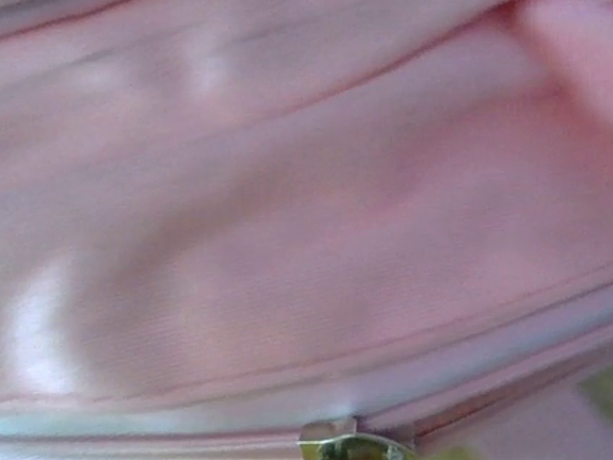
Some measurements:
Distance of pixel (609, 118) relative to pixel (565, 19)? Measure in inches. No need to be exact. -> Between pixel (565, 19) and pixel (609, 118), the distance is 1 inch.
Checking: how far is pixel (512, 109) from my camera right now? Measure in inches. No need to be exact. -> In camera coordinates, pixel (512, 109) has a depth of 5 inches.
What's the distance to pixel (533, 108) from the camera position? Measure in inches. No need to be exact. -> In this image, the depth of pixel (533, 108) is roughly 5 inches.
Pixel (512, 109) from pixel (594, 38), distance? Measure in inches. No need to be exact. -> Measured point to point, pixel (512, 109) and pixel (594, 38) are 1 inch apart.
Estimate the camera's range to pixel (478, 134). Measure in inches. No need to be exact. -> By my estimate, pixel (478, 134) is 5 inches from the camera.
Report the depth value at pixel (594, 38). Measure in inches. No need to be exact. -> By my estimate, pixel (594, 38) is 5 inches from the camera.
